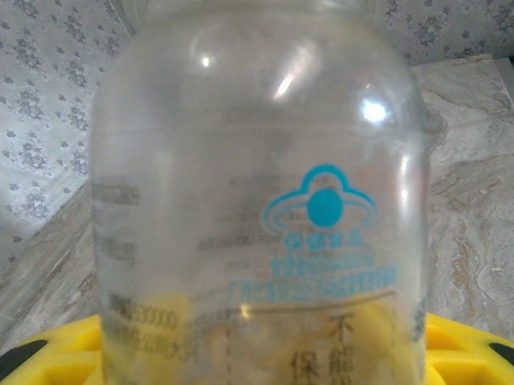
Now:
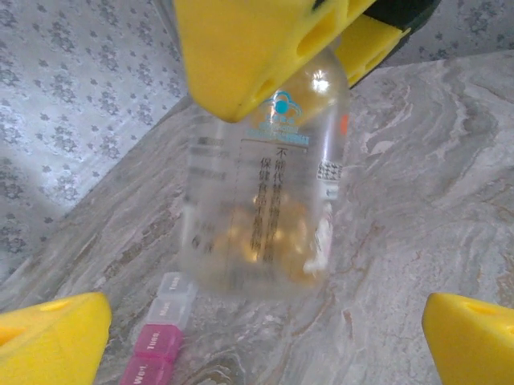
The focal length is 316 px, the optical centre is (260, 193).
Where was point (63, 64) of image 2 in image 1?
[30, 81]
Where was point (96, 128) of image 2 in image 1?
[66, 144]
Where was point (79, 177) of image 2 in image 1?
[49, 194]
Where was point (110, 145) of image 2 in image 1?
[81, 161]
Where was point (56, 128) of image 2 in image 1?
[24, 145]
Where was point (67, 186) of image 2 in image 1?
[36, 203]
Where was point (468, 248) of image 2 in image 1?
[426, 237]
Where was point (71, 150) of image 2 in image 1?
[40, 166]
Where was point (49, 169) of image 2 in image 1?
[17, 187]
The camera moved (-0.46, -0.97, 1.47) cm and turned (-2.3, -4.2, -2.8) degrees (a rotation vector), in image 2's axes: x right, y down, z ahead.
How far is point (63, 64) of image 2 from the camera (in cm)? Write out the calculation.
Match in image 1: (30, 81)
Lens distortion: small
With the camera's turn undone = (30, 81) rotated by (2.3, 4.2, 2.8) degrees = (66, 62)
Shift in x = 66 - 63 = 3 px, too small to triangulate
Depth ≈ 54.3 cm
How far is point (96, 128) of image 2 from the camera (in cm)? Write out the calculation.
Match in image 1: (66, 144)
Lens distortion: small
With the camera's turn undone = (66, 144) rotated by (2.3, 4.2, 2.8) degrees = (98, 125)
Shift in y = 125 - 128 = -3 px, too small to triangulate
Depth ≈ 60.0 cm
